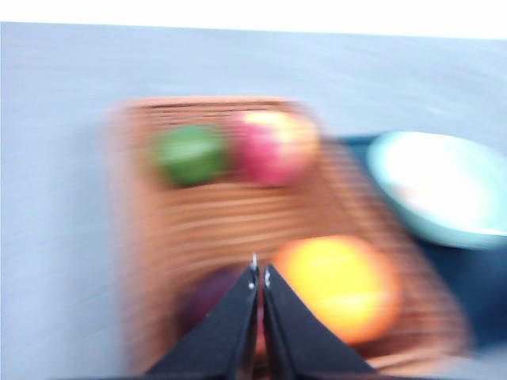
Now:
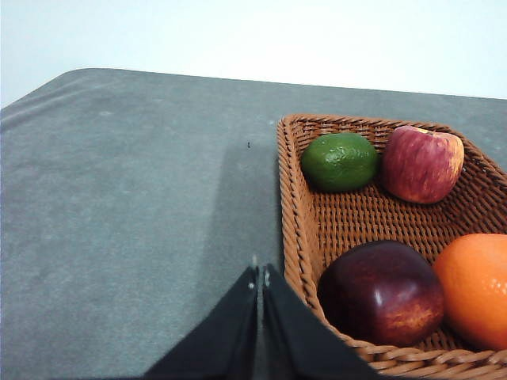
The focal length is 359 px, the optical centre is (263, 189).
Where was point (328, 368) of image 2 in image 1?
on the gripper
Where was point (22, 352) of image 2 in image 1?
out of view
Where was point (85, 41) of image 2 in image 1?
out of view
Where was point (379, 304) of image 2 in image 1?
hidden
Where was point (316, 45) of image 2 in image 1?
out of view
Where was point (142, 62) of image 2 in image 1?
out of view
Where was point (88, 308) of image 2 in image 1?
out of view
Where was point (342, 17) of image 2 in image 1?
out of view
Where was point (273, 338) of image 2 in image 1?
on the gripper
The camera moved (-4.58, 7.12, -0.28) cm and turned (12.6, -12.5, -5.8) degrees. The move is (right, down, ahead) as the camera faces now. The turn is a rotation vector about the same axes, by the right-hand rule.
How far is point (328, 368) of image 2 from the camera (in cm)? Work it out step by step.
Same point in image 1: it moves with the camera, so can't triangulate
Estimated depth ≈ 7.0 cm
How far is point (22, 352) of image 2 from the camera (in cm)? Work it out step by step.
Same point in image 1: out of view, so can't triangulate
Estimated depth ≈ 21.1 cm
